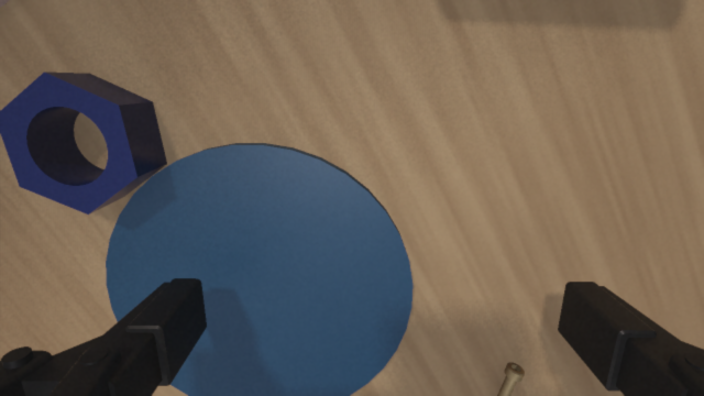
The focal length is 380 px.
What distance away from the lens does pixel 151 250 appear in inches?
4.70

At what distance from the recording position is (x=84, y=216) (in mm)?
120

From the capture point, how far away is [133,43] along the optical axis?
10.5 cm

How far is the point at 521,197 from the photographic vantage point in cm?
11.8

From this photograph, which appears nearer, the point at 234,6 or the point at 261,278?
the point at 234,6

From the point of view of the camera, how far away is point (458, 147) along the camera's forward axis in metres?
0.113

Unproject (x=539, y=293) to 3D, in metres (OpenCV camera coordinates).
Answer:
(0.064, 0.032, 0.128)

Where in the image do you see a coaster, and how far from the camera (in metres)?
(268, 270), 0.121 metres

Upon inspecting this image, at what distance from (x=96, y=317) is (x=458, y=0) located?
0.508 feet

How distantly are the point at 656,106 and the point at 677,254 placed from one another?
51mm

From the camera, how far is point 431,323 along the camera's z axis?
0.432 feet

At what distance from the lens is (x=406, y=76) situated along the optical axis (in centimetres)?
10.7

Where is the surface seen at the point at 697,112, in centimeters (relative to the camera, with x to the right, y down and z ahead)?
(10.1, -2.5, 11.0)

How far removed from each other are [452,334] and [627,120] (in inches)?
3.45

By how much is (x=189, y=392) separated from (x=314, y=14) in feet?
0.439

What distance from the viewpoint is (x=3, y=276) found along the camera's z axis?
0.417 feet

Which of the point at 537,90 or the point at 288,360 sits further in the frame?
the point at 288,360

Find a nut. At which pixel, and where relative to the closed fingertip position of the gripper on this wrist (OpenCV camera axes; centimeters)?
(56, 147), offset (-9.2, -4.5, -0.2)
